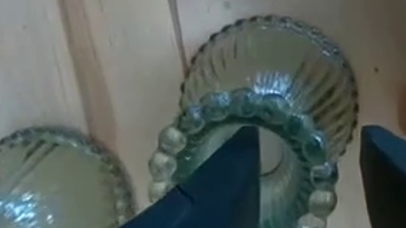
Judge whether point (8,139) lies more than 100 mm away from the camera. (Y/N)
Y

Judge whether point (89,162) lies more than 300 mm away from the camera. (Y/N)
N

Judge whether point (171,102) lies more than 480 mm away from the camera. (Y/N)
N

Judge whether point (325,52) lies more than 410 mm away from the camera. (Y/N)
N

